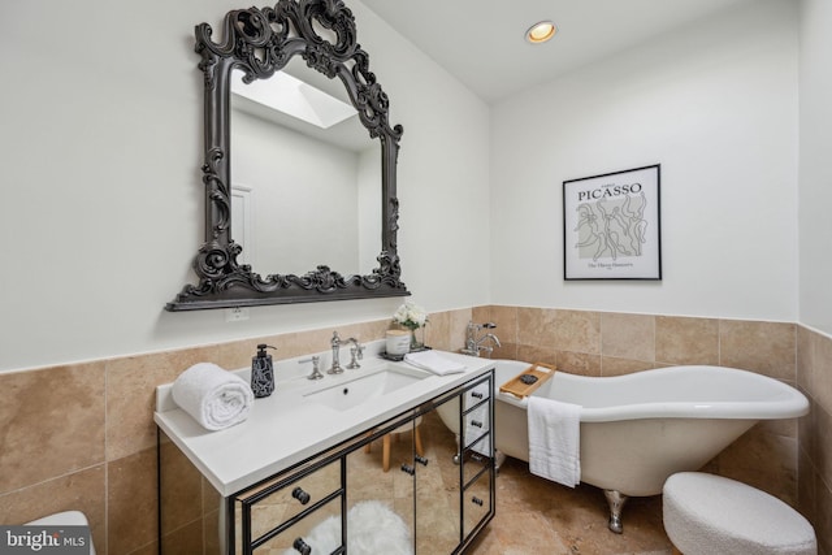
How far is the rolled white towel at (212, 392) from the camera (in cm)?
97.5
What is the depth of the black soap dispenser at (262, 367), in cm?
122.1
